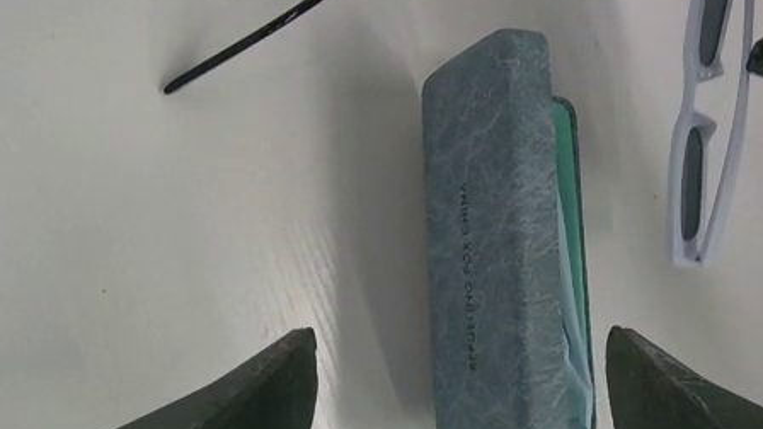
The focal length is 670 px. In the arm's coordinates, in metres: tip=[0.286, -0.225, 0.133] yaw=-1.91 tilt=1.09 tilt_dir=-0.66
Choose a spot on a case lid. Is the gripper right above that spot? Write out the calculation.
Case lid: at (489, 278)
Where the gripper would land: (301, 345)
Gap right in the picture: about 0.044 m
Gap up in the picture: about 0.022 m
Picture right, in the arm's axes = (cos(yaw), sin(yaw)) = (cos(-1.91), sin(-1.91)) = (-0.333, -0.943)
Picture up, in the arm's axes = (-sin(yaw), cos(yaw)) = (0.943, -0.333)
Move = gap right * picture right + gap up * picture up = 0.044 * (-0.333, -0.943) + 0.022 * (0.943, -0.333) = (0.006, -0.049) m
New position = tip + move = (0.286, -0.225) + (0.006, -0.049) = (0.292, -0.274) m
Distance to move = sqrt(0.006^2 + (-0.049)^2) = 0.049 m
Lined up (within 0.02 m)? 0.049 >= 0.02, so no
